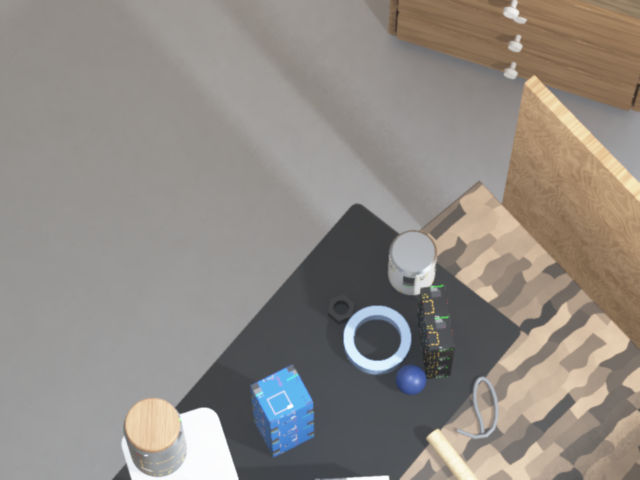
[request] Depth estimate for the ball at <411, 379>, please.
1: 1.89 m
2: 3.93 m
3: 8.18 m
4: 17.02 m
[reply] 2: 3.93 m
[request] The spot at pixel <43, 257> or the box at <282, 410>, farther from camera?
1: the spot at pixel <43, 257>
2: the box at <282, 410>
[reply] 1: the spot at pixel <43, 257>
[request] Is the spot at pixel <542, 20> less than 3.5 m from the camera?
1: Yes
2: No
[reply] 2: No
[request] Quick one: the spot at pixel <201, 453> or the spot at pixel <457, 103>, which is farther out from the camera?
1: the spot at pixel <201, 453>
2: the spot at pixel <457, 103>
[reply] 2: the spot at pixel <457, 103>
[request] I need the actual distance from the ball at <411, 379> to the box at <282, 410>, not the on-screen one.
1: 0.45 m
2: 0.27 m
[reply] 2: 0.27 m
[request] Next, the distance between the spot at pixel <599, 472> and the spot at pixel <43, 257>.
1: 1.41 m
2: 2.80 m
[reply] 1: 1.41 m
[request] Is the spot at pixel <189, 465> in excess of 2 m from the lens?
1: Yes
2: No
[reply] 1: Yes
